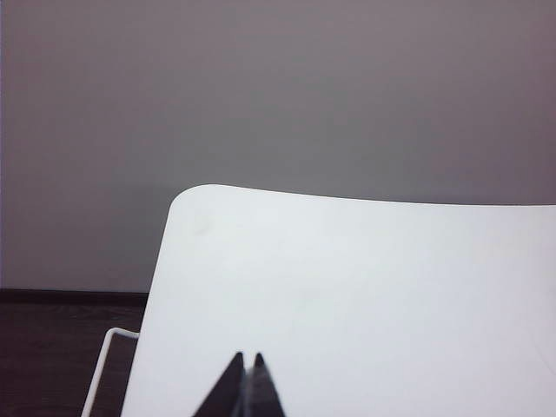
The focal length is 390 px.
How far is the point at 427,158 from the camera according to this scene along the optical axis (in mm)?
853

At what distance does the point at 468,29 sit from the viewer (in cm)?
68.4

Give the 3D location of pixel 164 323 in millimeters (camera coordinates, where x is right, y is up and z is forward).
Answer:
(-100, -94, 328)

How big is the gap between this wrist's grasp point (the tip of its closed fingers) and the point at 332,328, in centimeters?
25.8

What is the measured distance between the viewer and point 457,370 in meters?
0.319

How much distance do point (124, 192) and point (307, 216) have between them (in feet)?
1.937

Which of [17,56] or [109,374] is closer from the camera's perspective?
[17,56]

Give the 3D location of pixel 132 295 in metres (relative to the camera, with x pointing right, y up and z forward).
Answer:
(-0.444, -0.251, 1.150)

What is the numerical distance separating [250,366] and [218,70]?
0.567 meters

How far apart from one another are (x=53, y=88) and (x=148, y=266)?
505 mm

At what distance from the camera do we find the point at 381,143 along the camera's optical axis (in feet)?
2.715

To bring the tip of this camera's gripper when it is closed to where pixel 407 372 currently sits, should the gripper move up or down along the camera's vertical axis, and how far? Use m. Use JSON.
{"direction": "down", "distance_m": 0.091}

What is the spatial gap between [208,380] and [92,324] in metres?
0.995

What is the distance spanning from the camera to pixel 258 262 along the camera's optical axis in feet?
1.290

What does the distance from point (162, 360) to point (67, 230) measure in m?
0.805

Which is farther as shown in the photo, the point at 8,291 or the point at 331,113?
the point at 8,291

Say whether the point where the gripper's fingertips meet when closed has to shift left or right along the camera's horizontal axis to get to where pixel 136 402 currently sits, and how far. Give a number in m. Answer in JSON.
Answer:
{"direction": "left", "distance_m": 0.094}

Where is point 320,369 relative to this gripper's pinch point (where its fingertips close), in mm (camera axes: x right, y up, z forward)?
(36, -87, 214)

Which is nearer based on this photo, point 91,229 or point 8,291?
point 91,229

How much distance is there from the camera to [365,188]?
90.1 cm

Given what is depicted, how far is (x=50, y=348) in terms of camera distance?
3.497 feet

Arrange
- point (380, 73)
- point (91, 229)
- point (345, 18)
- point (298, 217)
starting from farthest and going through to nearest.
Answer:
1. point (91, 229)
2. point (380, 73)
3. point (345, 18)
4. point (298, 217)

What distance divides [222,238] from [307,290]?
108 millimetres

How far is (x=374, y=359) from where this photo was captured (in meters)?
0.320

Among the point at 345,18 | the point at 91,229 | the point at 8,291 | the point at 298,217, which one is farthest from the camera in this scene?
the point at 8,291

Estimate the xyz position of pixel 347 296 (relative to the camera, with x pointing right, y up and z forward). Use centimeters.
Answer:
(5.9, -8.2, 37.0)

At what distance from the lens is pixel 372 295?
1.223 ft
